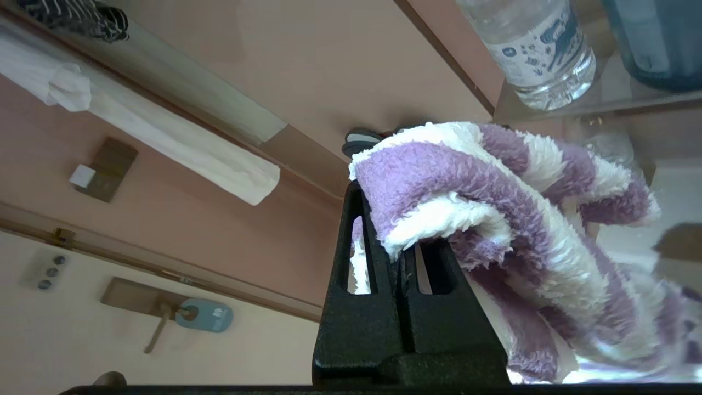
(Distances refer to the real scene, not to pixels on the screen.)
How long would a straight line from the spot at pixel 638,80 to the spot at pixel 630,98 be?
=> 0.014m
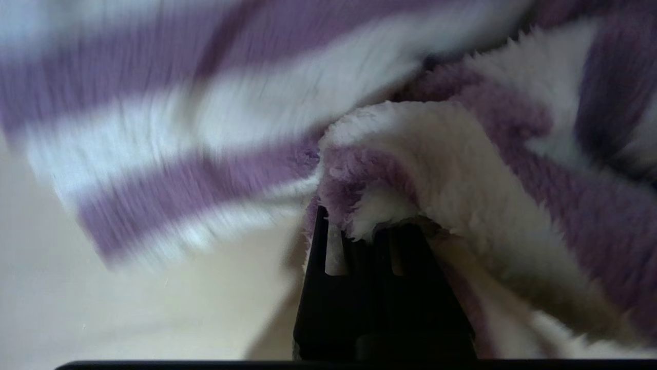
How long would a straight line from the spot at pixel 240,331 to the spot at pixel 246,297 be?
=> 0.018m
